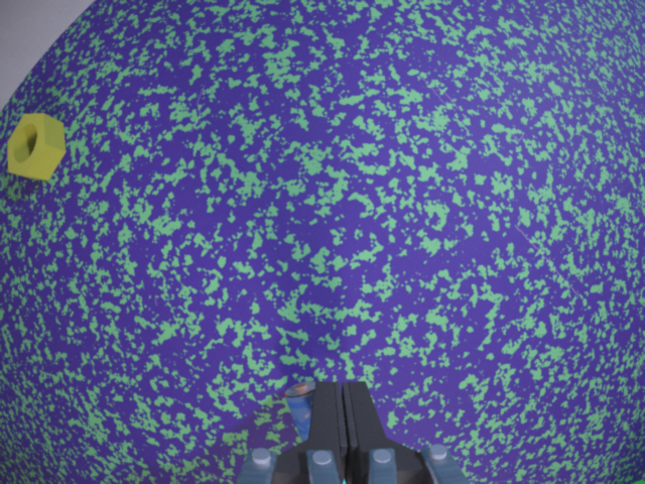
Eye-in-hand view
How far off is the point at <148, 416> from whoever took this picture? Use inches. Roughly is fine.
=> 5 inches
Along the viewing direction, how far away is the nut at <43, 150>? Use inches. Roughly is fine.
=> 5 inches
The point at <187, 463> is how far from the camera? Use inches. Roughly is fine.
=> 5 inches
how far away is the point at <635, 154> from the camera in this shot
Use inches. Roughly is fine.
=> 5 inches
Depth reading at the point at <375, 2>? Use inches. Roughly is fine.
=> 5 inches
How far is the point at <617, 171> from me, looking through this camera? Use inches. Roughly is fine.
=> 5 inches
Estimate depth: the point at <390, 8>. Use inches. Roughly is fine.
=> 5 inches
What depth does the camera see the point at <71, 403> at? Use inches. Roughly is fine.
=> 5 inches
